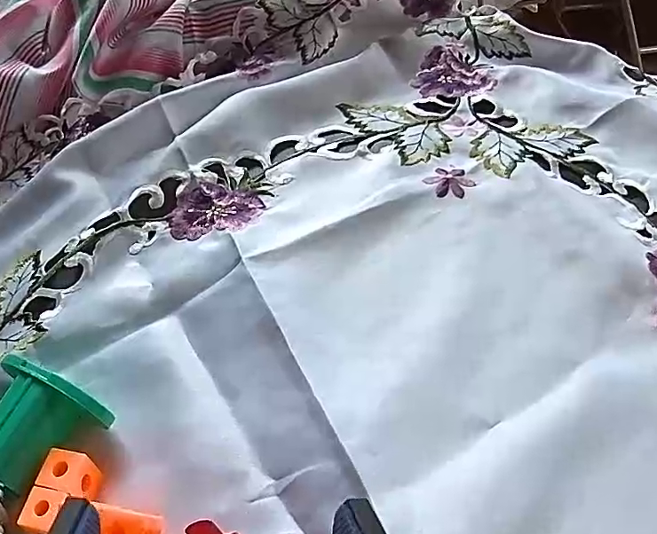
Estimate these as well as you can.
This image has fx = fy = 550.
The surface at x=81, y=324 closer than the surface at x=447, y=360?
No

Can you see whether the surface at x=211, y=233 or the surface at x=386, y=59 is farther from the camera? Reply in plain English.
In this photo, of the surface at x=211, y=233 and the surface at x=386, y=59, the more distant one is the surface at x=386, y=59.

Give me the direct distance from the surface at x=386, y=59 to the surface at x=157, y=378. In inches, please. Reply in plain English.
The direct distance between the surface at x=386, y=59 and the surface at x=157, y=378 works out to 12.2 inches.

